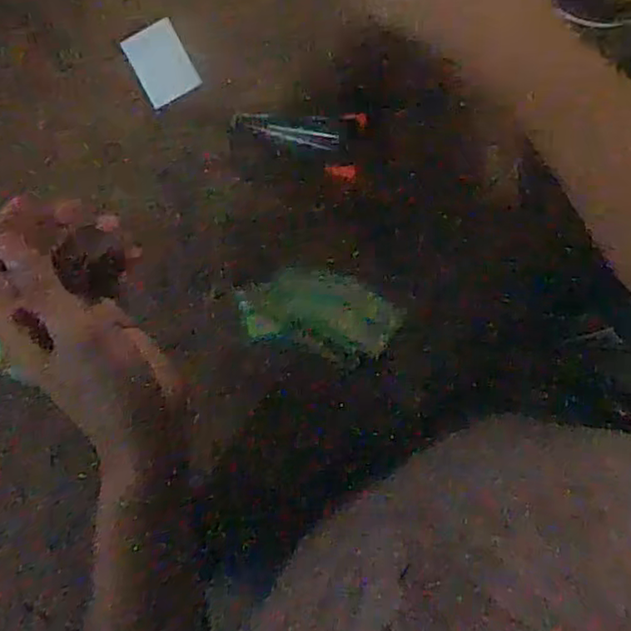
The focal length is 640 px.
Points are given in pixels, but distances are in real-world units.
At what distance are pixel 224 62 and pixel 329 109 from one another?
0.086m

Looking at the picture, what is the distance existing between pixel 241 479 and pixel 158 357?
0.314 feet

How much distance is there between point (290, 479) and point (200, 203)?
7.69 inches

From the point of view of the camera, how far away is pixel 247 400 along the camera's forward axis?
427 mm

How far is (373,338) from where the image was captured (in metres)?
0.433

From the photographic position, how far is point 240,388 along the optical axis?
426 mm

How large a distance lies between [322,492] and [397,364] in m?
0.101

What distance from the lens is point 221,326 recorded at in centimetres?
42.5

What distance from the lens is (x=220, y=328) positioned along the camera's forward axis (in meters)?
0.424

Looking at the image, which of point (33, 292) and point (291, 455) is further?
point (291, 455)

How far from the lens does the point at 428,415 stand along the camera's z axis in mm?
435

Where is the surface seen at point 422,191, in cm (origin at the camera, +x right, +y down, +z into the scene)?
(7.1, -8.2, 42.2)

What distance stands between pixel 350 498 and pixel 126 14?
0.361m

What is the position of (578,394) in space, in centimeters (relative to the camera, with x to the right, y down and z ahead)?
(16.7, 5.0, 40.5)

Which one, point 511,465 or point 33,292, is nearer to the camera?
point 33,292

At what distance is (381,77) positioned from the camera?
0.409 m

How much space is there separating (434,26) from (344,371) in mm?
227

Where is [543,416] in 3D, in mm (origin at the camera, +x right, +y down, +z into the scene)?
(149, 66, 416)

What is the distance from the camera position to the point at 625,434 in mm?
389

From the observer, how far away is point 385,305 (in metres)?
0.431

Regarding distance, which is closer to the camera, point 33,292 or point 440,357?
point 33,292
